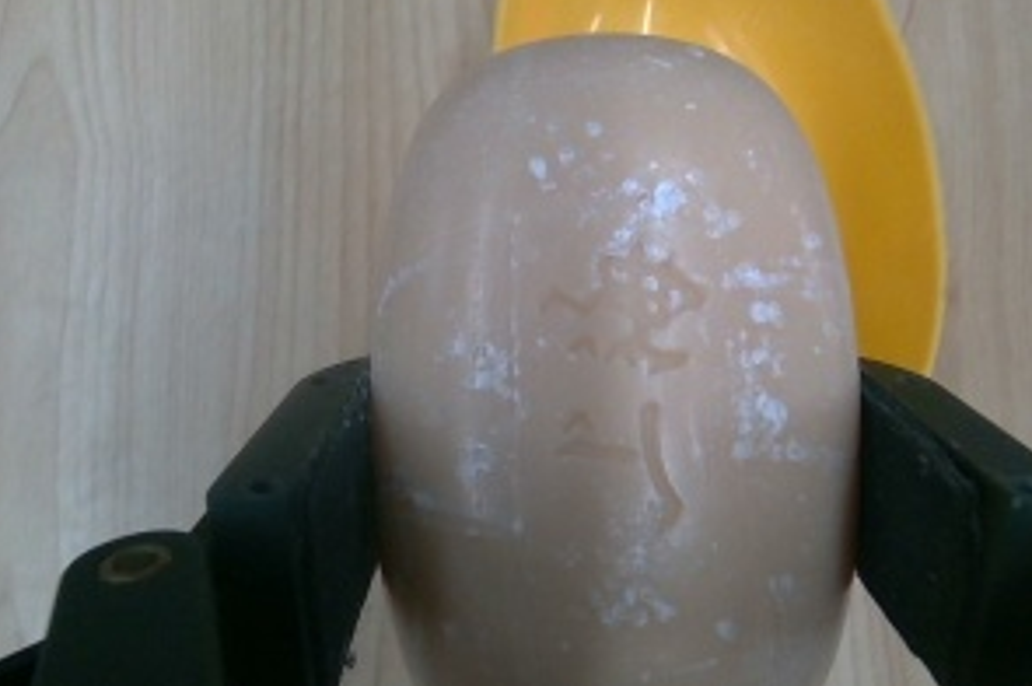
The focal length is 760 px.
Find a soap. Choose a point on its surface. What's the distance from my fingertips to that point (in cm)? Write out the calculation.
Where the fingertips would meet: at (608, 418), depth ≈ 11.2 cm
Soap: at (613, 351), depth ≈ 7.5 cm
Ahead = object depth − fingertip depth = 7.5 − 11.2 = -3.7 cm
Right of the fingertips ≈ -0.2 cm
Down from the fingertips ≈ -0.9 cm
Total distance = √(ahead² + right² + down²) = √((-3.7)² + (-0.2)² + (-0.9)²) = 3.8 cm
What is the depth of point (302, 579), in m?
0.068
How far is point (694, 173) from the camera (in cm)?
7.9
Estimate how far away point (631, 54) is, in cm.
8.5
